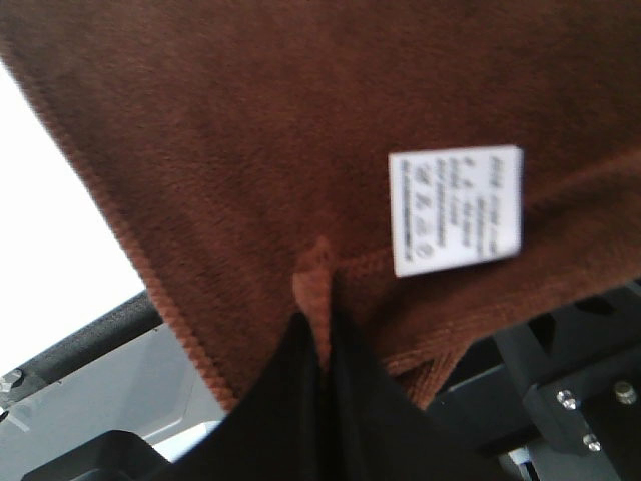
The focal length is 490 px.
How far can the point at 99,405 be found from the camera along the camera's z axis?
1119 millimetres

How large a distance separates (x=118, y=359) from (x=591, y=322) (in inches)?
47.46

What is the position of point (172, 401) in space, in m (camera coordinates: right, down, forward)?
(-0.287, 0.360, 0.981)

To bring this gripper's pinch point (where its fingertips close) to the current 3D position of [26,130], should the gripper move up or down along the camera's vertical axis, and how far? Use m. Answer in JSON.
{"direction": "up", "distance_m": 0.072}

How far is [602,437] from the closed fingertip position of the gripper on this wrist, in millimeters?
230

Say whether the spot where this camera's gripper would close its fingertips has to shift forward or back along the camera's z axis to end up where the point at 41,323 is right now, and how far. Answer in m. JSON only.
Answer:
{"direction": "forward", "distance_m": 0.160}

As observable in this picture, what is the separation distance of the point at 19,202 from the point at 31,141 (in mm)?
35

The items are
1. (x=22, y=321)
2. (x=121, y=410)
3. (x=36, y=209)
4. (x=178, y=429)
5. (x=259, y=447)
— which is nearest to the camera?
(x=259, y=447)

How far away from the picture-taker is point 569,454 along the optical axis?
33.4cm

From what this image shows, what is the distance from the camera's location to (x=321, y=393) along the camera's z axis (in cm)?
10.0

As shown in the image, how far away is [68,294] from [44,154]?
8.0cm

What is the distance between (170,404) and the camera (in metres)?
0.973

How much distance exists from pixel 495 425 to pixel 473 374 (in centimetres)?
5.5

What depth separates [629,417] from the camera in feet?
0.878

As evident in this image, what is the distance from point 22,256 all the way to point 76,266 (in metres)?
0.027

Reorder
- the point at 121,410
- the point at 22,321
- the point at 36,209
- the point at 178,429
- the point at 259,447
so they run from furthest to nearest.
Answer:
the point at 121,410
the point at 178,429
the point at 22,321
the point at 36,209
the point at 259,447

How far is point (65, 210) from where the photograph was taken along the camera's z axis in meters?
0.248

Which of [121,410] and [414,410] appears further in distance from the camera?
[121,410]

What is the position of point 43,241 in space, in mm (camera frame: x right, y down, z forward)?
(-141, 12, 256)

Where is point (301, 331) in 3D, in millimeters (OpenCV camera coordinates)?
(-4, 24, 105)

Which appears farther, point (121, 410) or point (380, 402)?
point (121, 410)

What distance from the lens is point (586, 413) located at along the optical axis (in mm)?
283

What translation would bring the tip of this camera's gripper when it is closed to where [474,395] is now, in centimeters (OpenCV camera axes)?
(11.3, 9.7, 24.1)

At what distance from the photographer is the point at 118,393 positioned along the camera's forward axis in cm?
111.9

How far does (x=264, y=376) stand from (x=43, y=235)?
21.4cm

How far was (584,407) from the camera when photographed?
0.285 m

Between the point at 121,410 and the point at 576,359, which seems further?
the point at 121,410
